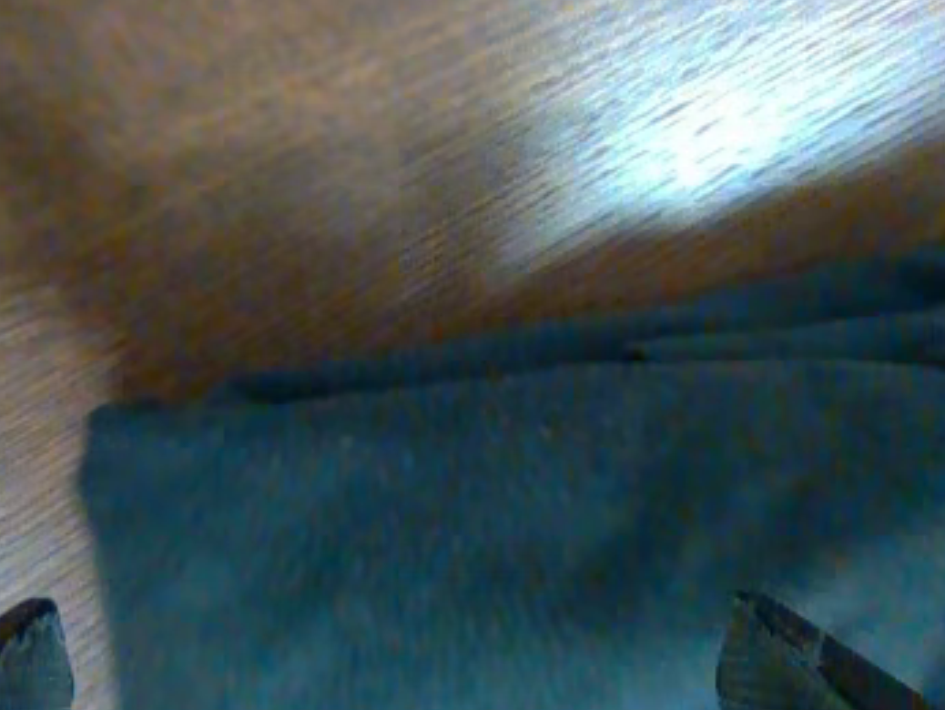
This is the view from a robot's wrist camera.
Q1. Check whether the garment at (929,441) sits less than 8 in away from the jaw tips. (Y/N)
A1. Y.

